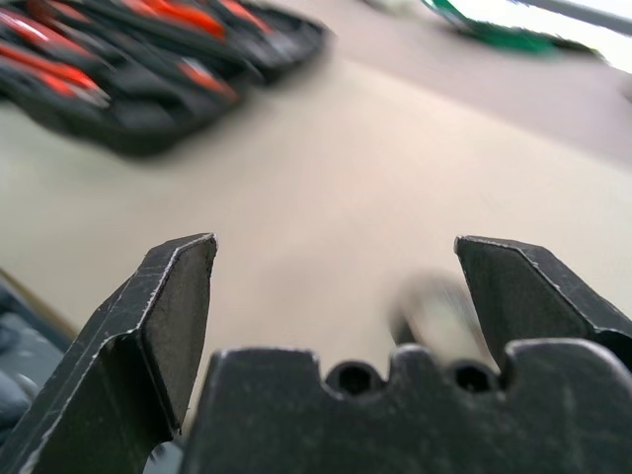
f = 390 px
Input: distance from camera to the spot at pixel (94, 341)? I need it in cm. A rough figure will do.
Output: ~6 cm
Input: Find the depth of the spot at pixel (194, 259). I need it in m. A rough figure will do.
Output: ~0.08 m
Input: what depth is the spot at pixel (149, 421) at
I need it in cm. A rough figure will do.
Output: ~6 cm
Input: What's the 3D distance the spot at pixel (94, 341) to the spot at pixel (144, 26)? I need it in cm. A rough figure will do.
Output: ~38 cm
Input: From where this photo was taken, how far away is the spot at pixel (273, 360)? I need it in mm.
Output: ~52 mm
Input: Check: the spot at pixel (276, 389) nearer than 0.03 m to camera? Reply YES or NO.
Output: NO
